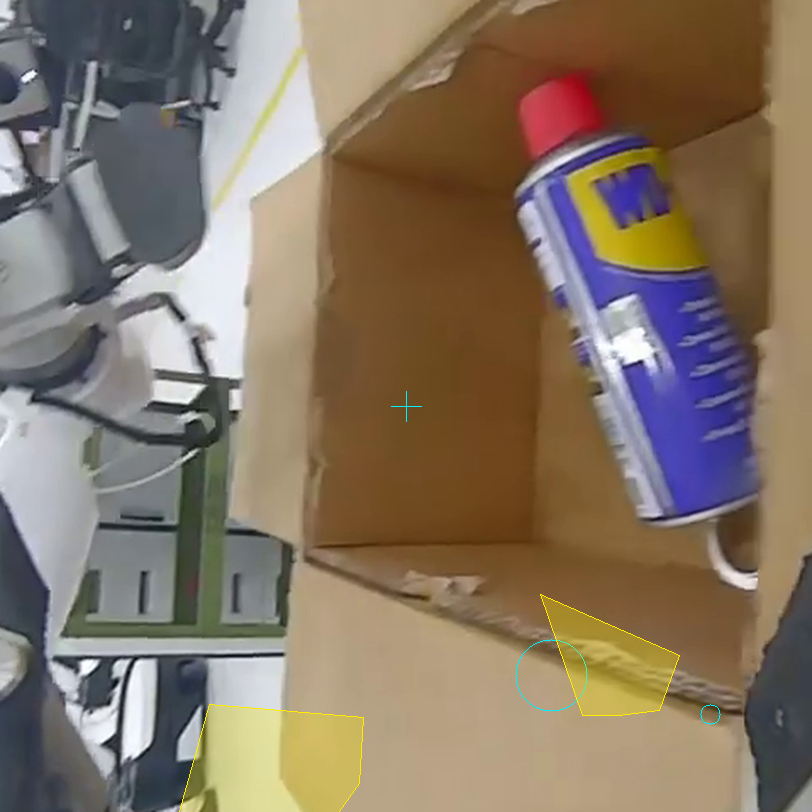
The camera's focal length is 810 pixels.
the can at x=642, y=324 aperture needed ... 2.4 in
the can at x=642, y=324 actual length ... 7.7 in
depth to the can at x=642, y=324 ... 12.8 in
